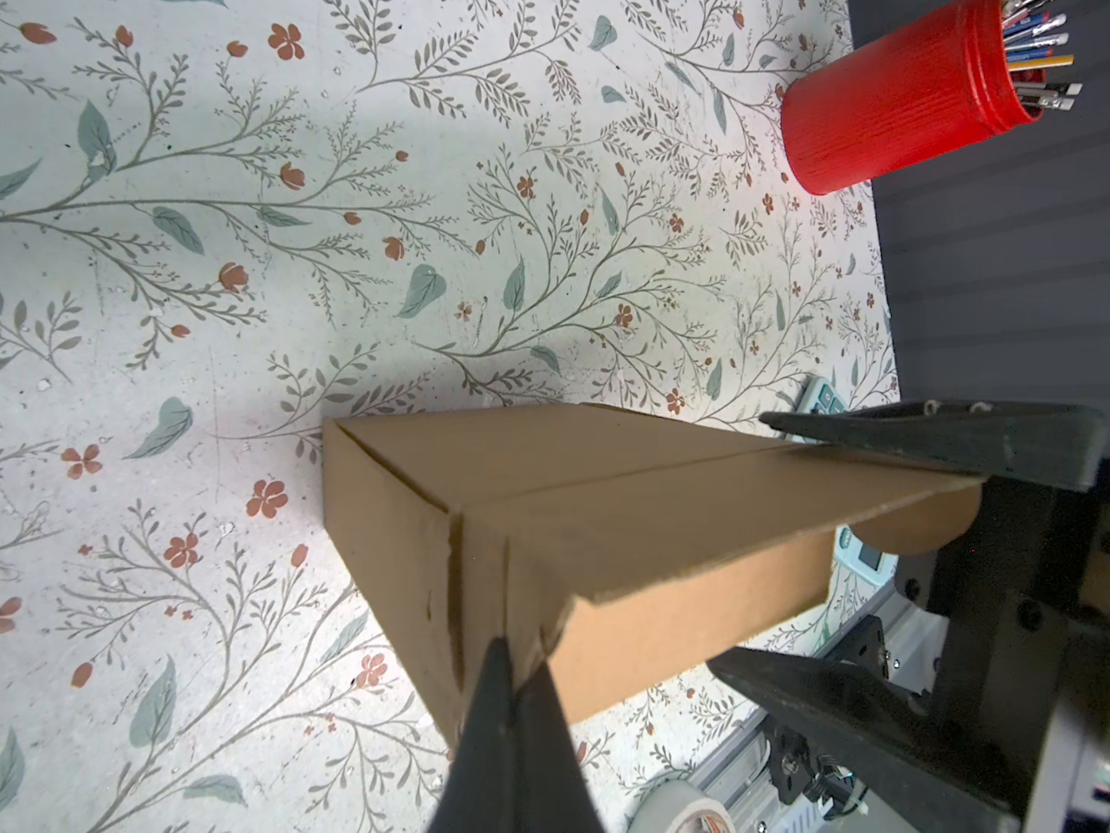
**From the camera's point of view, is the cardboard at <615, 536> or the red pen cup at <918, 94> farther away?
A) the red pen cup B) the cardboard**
A

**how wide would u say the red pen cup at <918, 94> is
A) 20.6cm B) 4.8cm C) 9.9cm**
C

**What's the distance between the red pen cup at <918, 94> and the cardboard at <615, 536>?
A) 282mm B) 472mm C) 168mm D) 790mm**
B

